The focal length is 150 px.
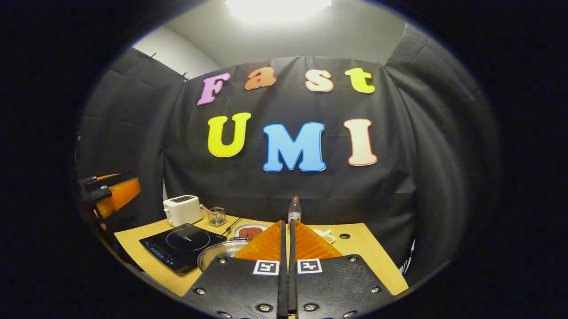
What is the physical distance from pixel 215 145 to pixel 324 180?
73.4 cm

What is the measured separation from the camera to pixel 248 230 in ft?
2.024

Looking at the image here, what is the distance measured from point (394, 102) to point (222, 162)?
1.222 metres

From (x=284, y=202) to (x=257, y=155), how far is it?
35.2 centimetres

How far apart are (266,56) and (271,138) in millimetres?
2053

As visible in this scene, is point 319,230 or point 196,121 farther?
point 196,121

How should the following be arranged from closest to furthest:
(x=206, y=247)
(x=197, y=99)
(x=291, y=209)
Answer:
(x=206, y=247) → (x=291, y=209) → (x=197, y=99)

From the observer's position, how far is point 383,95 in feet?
2.195

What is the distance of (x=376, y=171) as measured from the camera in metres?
0.668

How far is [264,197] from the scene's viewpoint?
2.675ft

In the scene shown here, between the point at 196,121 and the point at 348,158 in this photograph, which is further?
the point at 196,121

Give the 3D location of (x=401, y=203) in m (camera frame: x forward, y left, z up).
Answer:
(0.584, -0.670, -0.262)

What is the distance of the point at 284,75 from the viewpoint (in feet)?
2.709

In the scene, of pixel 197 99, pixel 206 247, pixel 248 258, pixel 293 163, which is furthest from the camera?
pixel 197 99

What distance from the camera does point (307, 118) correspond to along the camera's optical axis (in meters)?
0.785

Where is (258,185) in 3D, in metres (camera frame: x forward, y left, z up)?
(0.826, 0.160, -0.154)

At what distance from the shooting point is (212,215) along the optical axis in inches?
27.45

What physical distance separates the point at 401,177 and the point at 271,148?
79.0cm

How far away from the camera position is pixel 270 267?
0.060m

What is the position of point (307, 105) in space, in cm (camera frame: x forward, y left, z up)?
(78.7, -13.8, 39.7)

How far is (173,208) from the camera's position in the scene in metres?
0.495

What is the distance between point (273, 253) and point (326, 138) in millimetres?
752

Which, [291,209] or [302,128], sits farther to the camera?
[302,128]
